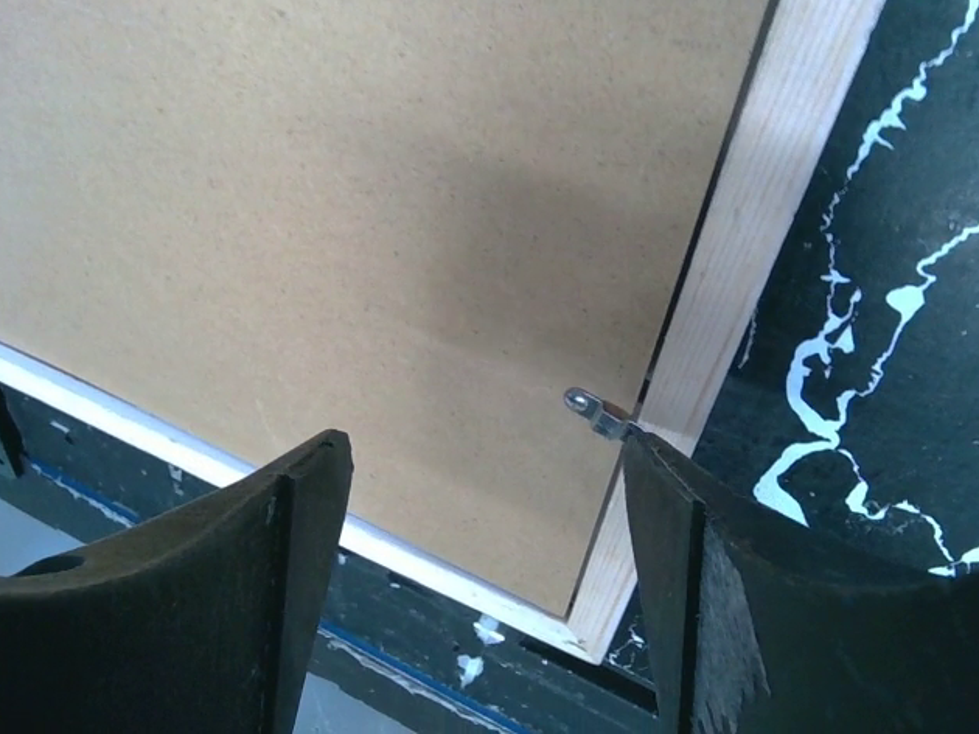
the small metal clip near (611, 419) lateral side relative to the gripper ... Right.
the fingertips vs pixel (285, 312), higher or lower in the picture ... Lower.
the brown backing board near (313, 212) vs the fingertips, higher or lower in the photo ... Higher.
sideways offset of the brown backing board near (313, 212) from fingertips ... Left by 4.6 cm.
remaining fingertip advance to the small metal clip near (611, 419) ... 1.9 cm.
